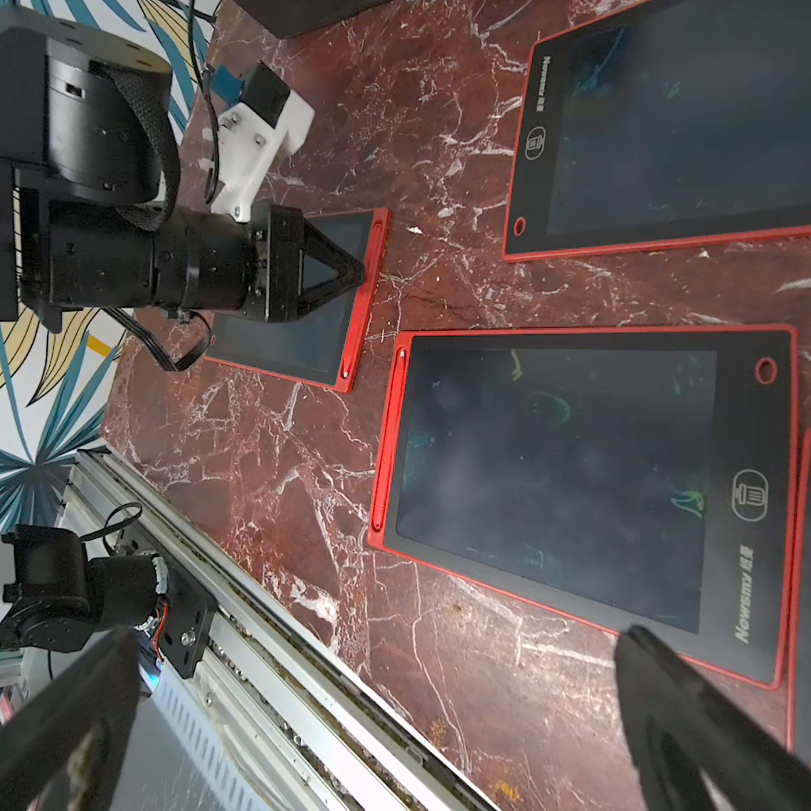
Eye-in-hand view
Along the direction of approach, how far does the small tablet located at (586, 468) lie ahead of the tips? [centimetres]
14.7

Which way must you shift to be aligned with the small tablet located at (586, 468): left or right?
right

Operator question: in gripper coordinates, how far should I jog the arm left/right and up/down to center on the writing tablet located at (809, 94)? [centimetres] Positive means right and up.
[20.1, 9.8]

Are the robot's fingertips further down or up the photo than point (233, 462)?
down

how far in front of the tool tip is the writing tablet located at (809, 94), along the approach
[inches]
7.6

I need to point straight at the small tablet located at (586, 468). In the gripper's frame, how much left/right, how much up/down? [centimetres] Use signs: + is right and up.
[11.2, -6.6]

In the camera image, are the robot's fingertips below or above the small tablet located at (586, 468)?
below

